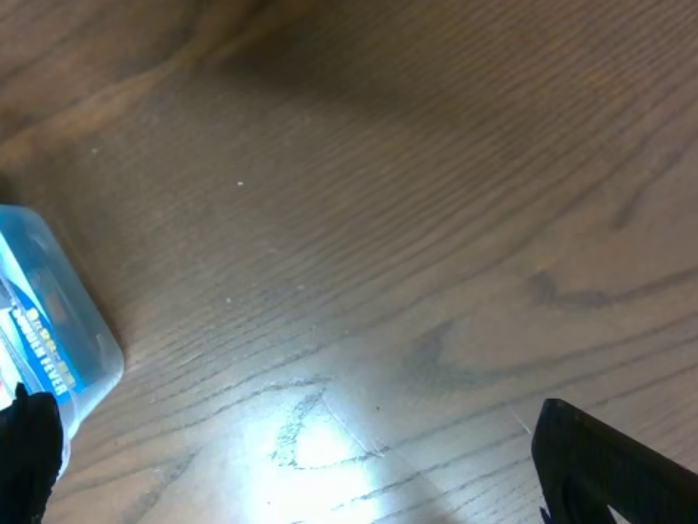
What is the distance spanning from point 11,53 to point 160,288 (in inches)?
5.76

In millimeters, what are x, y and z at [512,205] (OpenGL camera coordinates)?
(86, 30, -264)

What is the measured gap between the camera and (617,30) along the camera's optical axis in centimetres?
25.9

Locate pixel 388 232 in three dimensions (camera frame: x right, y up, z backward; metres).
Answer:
(0.020, 0.016, -0.260)

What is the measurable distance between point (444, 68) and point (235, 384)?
202 millimetres

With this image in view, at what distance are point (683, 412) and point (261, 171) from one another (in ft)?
0.875

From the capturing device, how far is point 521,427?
0.911 ft

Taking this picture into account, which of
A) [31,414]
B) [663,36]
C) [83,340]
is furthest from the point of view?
[663,36]

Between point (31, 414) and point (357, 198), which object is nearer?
point (31, 414)

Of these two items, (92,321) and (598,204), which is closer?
(92,321)

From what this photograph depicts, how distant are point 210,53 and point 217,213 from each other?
0.083 metres

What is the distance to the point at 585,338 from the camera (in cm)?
27.5

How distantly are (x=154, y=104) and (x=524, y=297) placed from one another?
0.223 m

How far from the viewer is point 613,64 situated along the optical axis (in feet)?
0.855

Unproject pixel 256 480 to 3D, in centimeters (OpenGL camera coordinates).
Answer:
(-5.3, -12.5, -26.8)

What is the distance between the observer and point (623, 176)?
267 millimetres

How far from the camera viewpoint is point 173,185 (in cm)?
24.7

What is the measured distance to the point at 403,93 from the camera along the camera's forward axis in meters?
0.253

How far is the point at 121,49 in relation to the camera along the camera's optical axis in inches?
9.33

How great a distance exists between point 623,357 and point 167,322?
251 millimetres

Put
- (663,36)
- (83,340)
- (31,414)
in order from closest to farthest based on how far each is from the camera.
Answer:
(31,414) → (83,340) → (663,36)

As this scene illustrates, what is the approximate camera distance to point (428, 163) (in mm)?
258

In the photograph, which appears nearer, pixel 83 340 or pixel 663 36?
pixel 83 340
